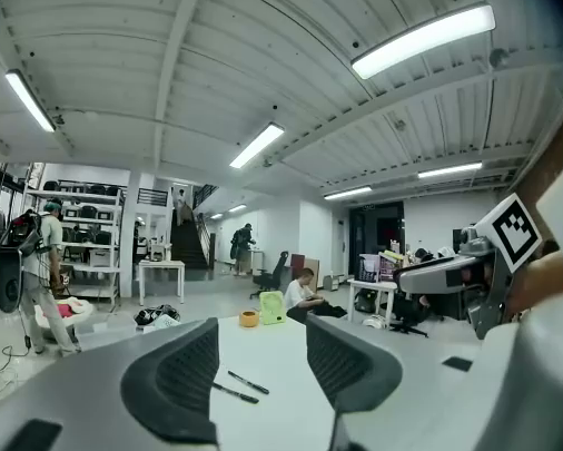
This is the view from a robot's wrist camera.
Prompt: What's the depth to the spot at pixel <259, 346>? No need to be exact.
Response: 55cm.

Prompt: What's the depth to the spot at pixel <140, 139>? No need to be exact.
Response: 216cm.

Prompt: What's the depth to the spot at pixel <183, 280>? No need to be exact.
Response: 265cm.

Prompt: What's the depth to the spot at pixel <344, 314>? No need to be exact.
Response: 203cm.

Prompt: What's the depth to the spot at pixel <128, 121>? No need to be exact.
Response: 170cm.

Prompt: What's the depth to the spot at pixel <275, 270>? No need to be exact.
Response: 364cm.

